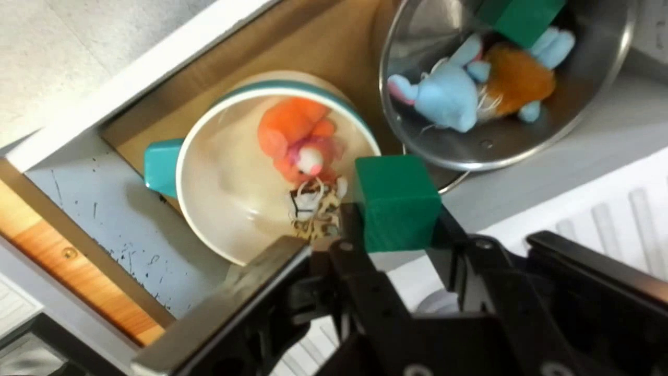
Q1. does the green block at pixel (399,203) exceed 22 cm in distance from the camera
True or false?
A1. false

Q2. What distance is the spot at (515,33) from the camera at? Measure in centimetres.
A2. 21.7 cm

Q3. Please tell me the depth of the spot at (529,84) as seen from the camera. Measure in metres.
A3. 0.230 m

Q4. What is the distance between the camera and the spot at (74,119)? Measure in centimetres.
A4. 19.6 cm

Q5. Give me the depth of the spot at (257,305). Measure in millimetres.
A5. 101 mm

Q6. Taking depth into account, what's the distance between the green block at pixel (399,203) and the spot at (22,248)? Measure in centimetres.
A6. 20.8 cm

